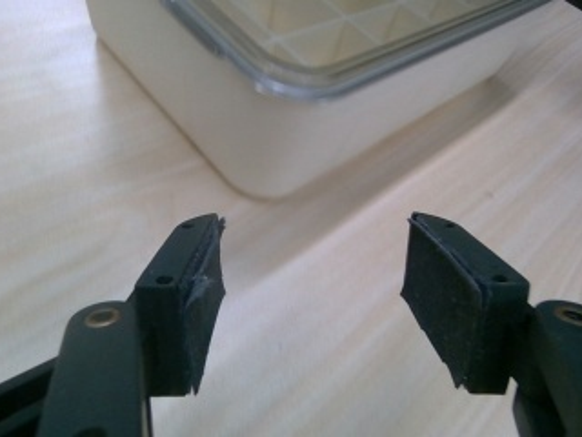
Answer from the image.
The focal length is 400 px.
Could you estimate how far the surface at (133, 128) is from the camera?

0.216 m.

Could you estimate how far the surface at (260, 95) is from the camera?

0.149 m.

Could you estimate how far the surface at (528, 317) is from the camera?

0.072 m.

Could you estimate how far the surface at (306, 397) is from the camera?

0.162 m.

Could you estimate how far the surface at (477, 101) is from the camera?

0.320 m.

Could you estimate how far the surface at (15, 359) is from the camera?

0.142 m.

